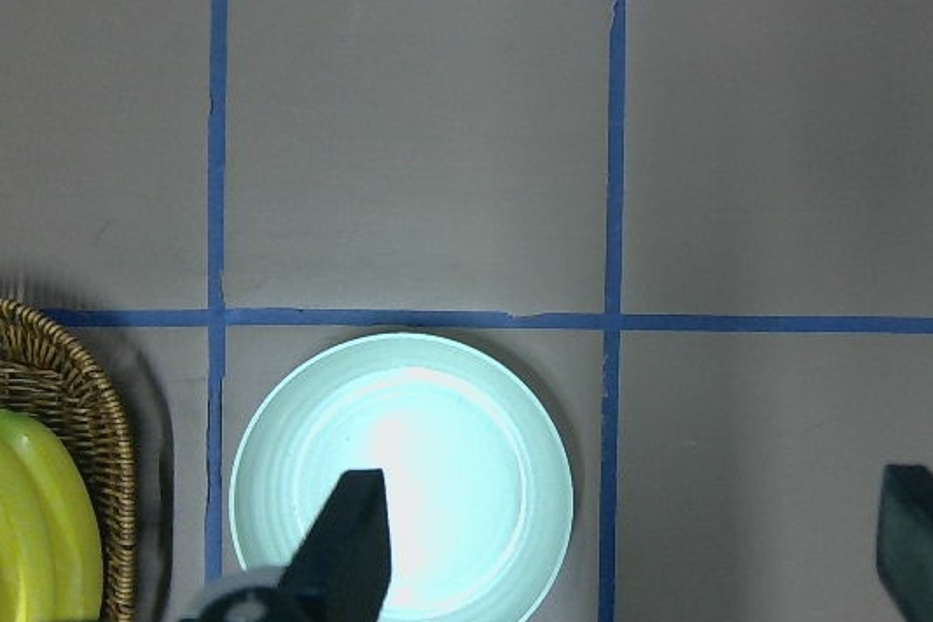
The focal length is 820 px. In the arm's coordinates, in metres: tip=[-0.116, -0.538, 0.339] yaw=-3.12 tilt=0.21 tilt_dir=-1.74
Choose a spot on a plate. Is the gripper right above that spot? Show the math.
Plate: pixel (425, 407)
Where the gripper would land: (583, 360)
Error right in the image ≈ -0.096 m
Error up in the image ≈ -0.026 m
Image right, in the arm's axes = (cos(yaw), sin(yaw)) = (cos(-3.12), sin(-3.12)) = (-1.000, -0.022)
Image up, in the arm's axes = (-sin(yaw), cos(yaw)) = (0.022, -1.000)
Move = error right · image right + error up · image up = -0.096 · (-1.000, -0.022) + (-0.026) · (0.022, -1.000) = (0.095, 0.028) m
New position = tip + move = (-0.116, -0.538) + (0.095, 0.028) = (-0.021, -0.510) m
Length of the move = √(0.095² + 0.028²) = 0.099 m
Lined up (within 0.02 m)? 0.099 ≥ 0.02, so no
